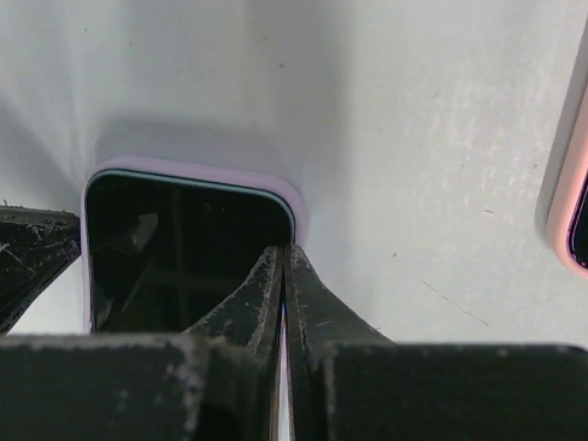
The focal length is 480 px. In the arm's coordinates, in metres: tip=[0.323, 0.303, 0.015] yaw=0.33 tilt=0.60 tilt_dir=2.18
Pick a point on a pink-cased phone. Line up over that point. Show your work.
Pink-cased phone: at (560, 234)
Where the gripper would land: (287, 241)
Offset right in the image: about 0.082 m
Offset up in the image: about 0.009 m
Image right, in the arm's axes = (cos(yaw), sin(yaw)) = (cos(0.33), sin(0.33)) = (0.946, 0.324)
Image up, in the arm's axes = (-sin(yaw), cos(yaw)) = (-0.324, 0.946)
Move = offset right * image right + offset up * image up = 0.082 * (0.946, 0.324) + 0.009 * (-0.324, 0.946) = (0.075, 0.035) m
New position = tip + move = (0.323, 0.303) + (0.075, 0.035) = (0.398, 0.338) m
Distance to move = sqrt(0.075^2 + 0.035^2) = 0.083 m
Lined up before moving (within 0.02 m)? 0.083 >= 0.02, so no
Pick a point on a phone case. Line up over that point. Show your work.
Phone case: at (182, 171)
Where the gripper would land: (287, 241)
Offset right in the image: about -0.037 m
Offset up in the image: about 0.020 m
Image right, in the arm's axes = (cos(yaw), sin(yaw)) = (cos(0.33), sin(0.33)) = (0.946, 0.324)
Image up, in the arm's axes = (-sin(yaw), cos(yaw)) = (-0.324, 0.946)
Move = offset right * image right + offset up * image up = -0.037 * (0.946, 0.324) + 0.020 * (-0.324, 0.946) = (-0.041, 0.007) m
New position = tip + move = (0.323, 0.303) + (-0.041, 0.007) = (0.282, 0.310) m
Distance to move = sqrt((-0.041)^2 + 0.007^2) = 0.042 m
Lined up before moving (within 0.02 m)? 0.042 >= 0.02, so no
